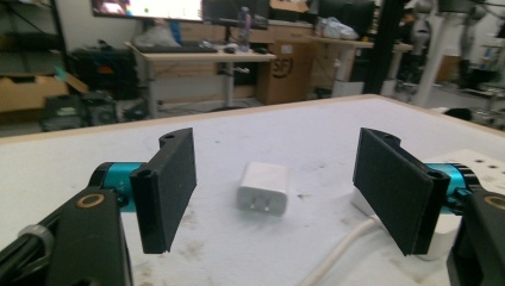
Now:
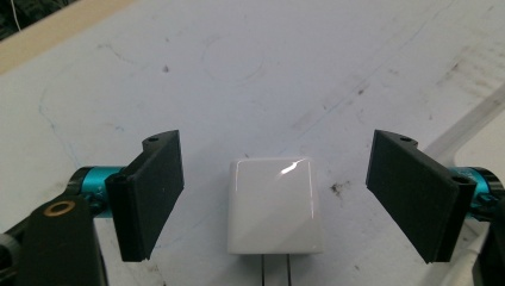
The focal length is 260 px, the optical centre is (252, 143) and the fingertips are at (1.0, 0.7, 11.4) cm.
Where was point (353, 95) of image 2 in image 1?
[317, 167]
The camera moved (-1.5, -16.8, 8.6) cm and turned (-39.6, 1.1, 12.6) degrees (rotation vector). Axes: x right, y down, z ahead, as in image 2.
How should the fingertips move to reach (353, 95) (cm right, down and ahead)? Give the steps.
Match in image 1: (317, 167)
Lens distortion: small
Without the rotation = (317, 167) rotated by (39.6, -1.1, -12.6) degrees = (307, -52)
Disparity in y = -52 − 95 = -147 px
Pixels from centre = -52 − 143 = -195 px
Depth = (focal length × move down − pixels from centre × move ahead) / disparity = (260 × (-16.8) − (-195) × 8.6) / (-147) = (-4368 − (-1677)) / (-147) = -2691 / (-147) = 18.3 cm
Right of the camera = (x − centre x) × depth / focal length = (353 − 252) × 18.3 / 260 = 7.1 cm
Down from the camera = (y − centre y) × depth / focal length = (95 − 143) × 18.3 / 260 = -3.4 cm
From the fingertips = (right, down, depth) − fingertips = (7.1, -3.4, 18.3) − (1.0, 0.7, 11.4) = (6.1, -4.1, 6.9) cm
Between the fingers? no
